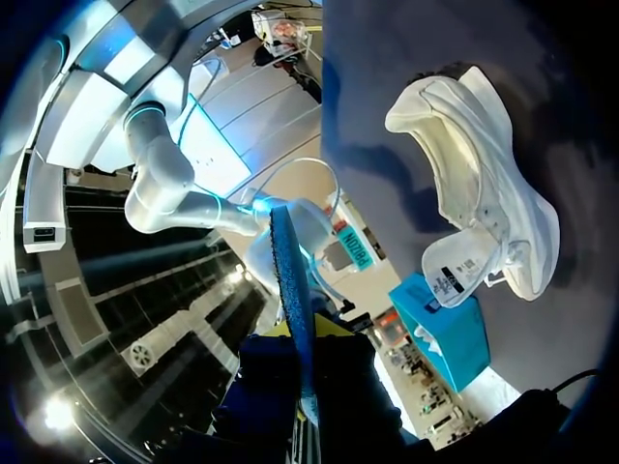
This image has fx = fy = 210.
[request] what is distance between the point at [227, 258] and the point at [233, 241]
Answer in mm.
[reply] Around 5430mm.
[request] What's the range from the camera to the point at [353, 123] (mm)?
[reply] Maybe 441mm.
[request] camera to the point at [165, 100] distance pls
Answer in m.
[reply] Depth: 0.352m.
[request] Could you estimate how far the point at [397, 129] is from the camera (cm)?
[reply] Estimated at 15.4cm.
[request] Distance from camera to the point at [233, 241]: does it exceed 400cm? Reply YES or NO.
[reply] NO
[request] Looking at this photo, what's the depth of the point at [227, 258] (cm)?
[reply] About 715.0cm.
